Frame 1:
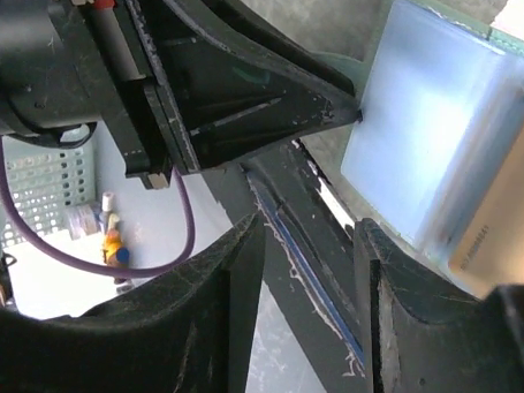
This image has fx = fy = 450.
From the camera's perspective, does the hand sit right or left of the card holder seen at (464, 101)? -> Left
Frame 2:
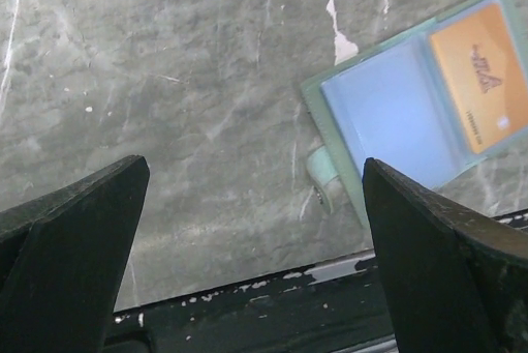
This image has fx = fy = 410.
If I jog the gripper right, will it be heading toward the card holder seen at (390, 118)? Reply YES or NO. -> YES
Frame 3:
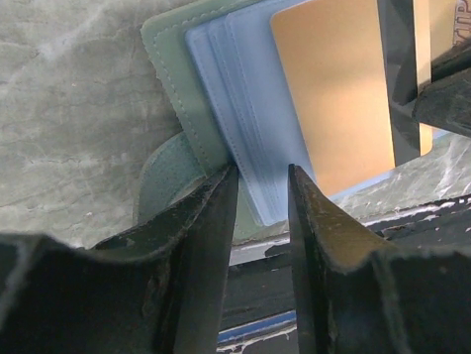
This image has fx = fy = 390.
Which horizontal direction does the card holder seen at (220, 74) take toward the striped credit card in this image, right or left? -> Right
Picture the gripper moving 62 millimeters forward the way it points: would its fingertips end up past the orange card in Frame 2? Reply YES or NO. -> NO
